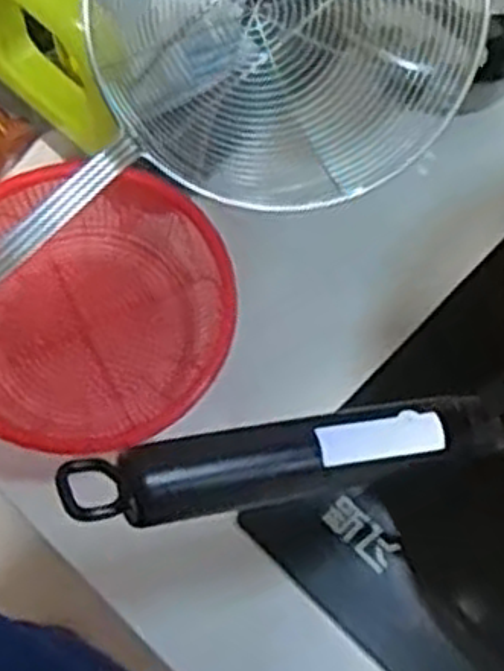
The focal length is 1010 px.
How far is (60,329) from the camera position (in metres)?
0.61

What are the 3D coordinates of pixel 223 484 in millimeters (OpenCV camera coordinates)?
(-11, 57, 393)

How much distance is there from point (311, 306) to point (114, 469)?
29.9 cm

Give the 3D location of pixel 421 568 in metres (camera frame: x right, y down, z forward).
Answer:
(0.096, 0.133, 0.585)

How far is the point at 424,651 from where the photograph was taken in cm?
58.0

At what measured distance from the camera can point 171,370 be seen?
0.62 m

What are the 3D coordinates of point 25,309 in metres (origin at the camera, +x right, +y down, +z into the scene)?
(-0.139, -0.016, 0.611)

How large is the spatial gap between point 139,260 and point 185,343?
58 millimetres

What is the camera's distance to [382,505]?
0.59m

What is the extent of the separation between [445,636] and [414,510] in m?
0.07

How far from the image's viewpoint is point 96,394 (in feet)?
2.02

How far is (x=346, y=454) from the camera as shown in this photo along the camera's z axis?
0.41m

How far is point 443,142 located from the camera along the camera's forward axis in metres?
0.68

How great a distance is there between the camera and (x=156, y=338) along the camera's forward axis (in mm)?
618

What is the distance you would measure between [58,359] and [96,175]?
0.750 feet

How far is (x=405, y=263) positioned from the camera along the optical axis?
65.6 cm
